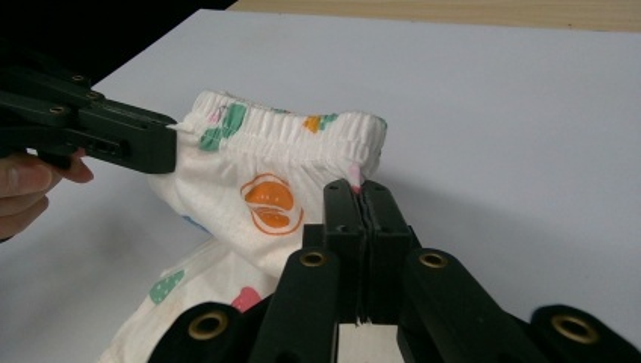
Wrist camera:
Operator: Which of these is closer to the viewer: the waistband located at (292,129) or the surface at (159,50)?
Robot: The waistband located at (292,129).
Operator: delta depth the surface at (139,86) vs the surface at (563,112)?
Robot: 9.1 inches.
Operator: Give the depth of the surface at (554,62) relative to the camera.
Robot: 9.1 inches.
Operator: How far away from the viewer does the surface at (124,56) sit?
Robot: 23.2 inches.
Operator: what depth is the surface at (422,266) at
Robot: 2.7 inches.
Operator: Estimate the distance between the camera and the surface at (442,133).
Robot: 8.7 inches.
